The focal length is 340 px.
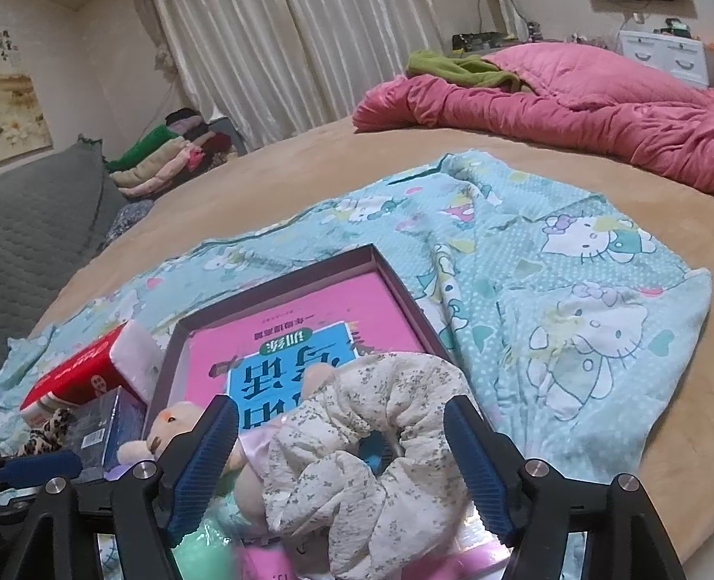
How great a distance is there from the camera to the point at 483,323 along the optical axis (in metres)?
0.234

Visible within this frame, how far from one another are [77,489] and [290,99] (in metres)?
2.925

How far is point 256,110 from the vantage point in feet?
7.939

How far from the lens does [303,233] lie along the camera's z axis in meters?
0.505

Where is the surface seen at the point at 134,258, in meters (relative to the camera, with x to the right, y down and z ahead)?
(-0.579, -0.090, 0.750)

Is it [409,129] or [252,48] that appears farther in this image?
[252,48]

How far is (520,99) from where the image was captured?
594 millimetres

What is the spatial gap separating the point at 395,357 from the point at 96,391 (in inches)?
9.95

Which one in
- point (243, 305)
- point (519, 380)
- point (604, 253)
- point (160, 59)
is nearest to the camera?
point (519, 380)

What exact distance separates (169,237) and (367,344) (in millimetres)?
716

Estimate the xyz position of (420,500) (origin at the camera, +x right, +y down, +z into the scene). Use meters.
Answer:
(0.026, 0.082, 0.113)

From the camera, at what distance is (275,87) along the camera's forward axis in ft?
7.744

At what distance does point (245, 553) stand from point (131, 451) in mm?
88

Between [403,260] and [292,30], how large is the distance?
9.187 ft

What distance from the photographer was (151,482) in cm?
6.4

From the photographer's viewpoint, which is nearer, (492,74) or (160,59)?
(492,74)

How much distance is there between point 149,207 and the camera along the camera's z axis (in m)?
1.439

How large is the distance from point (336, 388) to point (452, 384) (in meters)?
0.055

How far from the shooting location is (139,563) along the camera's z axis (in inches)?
1.55

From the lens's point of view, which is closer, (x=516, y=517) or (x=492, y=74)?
(x=516, y=517)

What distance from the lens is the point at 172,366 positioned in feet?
0.940

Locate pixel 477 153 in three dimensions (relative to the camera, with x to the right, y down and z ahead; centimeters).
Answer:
(22.9, -25.9, 58.1)

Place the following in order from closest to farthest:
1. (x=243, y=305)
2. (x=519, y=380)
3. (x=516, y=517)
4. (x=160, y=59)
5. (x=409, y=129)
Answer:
1. (x=516, y=517)
2. (x=519, y=380)
3. (x=243, y=305)
4. (x=409, y=129)
5. (x=160, y=59)
